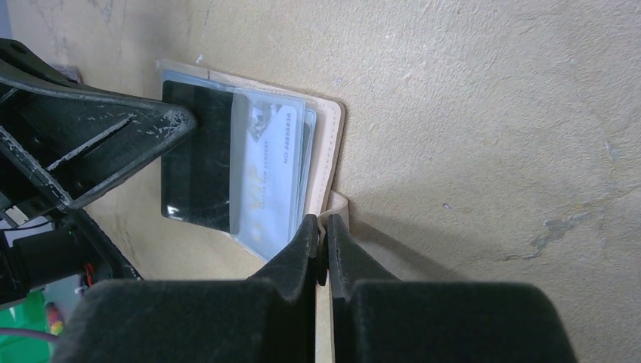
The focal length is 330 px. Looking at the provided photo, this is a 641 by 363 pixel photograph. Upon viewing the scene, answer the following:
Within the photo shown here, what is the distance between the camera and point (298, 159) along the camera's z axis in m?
0.164

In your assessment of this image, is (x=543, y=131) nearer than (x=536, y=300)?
No

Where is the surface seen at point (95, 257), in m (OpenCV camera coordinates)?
(-0.281, 0.085, 0.395)

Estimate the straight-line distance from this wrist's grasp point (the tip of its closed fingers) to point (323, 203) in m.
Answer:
0.013

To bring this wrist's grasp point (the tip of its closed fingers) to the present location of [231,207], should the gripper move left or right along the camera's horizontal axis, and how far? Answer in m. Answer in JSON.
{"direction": "left", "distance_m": 0.056}

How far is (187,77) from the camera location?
0.212m

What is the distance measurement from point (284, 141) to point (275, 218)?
4.4 centimetres

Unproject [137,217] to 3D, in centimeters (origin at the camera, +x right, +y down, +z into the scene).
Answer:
(-18.5, 3.0, 31.9)

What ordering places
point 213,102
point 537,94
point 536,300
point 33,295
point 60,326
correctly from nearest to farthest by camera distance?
point 536,300 → point 537,94 → point 213,102 → point 60,326 → point 33,295

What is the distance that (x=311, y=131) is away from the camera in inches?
6.15

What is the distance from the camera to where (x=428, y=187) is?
0.131m

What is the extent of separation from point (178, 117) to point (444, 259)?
0.156 meters

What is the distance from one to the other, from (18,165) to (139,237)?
17.5 centimetres

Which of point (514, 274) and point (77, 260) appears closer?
point (514, 274)

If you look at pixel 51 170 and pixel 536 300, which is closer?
pixel 536 300

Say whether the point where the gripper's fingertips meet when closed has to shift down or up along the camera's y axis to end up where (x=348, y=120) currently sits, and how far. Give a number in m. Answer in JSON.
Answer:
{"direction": "up", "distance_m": 0.045}

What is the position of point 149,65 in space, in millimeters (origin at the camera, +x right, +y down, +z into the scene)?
(-133, -91, 243)

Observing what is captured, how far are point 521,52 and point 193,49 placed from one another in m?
0.184

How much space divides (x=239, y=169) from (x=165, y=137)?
0.147 feet

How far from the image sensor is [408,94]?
128 millimetres

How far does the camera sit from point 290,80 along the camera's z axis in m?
0.163

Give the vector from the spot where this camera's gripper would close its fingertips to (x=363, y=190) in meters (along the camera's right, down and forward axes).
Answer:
(0.018, -0.013, 0.000)

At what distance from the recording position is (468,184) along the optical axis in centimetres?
12.1

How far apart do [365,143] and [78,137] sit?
15.9cm

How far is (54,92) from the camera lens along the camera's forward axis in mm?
166

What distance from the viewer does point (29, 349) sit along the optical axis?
672 mm

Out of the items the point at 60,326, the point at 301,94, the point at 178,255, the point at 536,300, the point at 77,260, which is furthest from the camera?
the point at 60,326
